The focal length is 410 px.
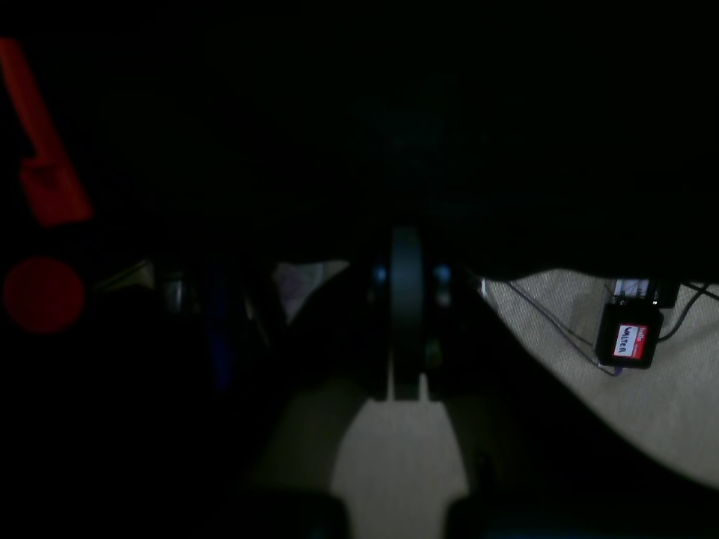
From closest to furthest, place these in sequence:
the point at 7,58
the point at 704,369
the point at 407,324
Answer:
the point at 407,324 < the point at 7,58 < the point at 704,369

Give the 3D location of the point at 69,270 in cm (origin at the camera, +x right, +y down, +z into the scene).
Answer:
(-8.4, 0.0, 12.8)

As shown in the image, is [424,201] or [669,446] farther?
[669,446]

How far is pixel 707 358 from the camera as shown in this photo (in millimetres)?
774

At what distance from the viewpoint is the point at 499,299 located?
0.861 meters

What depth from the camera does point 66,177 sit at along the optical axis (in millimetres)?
134

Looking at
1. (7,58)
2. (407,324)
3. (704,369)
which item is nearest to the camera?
(407,324)

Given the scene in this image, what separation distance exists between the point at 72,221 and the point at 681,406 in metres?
1.095

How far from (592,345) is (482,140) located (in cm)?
87.3

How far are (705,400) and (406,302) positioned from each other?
1.061 meters

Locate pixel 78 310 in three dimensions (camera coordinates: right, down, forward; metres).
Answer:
(-0.082, 0.012, 0.128)

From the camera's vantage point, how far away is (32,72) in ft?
0.448

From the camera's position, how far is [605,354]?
745 mm

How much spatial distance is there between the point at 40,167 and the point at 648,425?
1113 mm

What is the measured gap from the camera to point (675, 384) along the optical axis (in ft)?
2.650

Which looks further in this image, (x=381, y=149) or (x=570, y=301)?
(x=570, y=301)

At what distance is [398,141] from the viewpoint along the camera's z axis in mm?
113

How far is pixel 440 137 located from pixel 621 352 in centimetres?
80.9

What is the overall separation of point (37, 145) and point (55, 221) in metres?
0.023

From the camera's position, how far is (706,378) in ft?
2.574

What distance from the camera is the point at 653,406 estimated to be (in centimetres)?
83.6

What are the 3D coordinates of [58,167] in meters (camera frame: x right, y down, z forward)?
(-0.091, -0.031, 0.134)

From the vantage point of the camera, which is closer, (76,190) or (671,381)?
(76,190)
